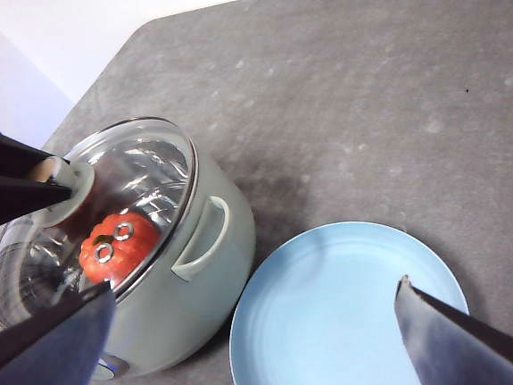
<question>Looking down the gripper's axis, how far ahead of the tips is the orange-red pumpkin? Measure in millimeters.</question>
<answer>The forward distance from the fingertips along the tool axis to the orange-red pumpkin is 236 millimeters.</answer>
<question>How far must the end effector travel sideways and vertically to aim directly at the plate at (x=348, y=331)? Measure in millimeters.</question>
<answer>Depth aside, aligning with the plate needs a move of 80 millimeters right and 150 millimeters down.</answer>
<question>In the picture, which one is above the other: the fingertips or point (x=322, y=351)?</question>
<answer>The fingertips appear above point (x=322, y=351) in the picture.</answer>
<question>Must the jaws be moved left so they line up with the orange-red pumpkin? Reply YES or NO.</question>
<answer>YES</answer>
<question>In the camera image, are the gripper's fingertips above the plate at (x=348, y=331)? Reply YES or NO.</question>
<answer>YES.</answer>
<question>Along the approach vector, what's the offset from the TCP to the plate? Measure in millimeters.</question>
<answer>The fingertips would draw level with the plate after a forward move of 174 millimeters.</answer>
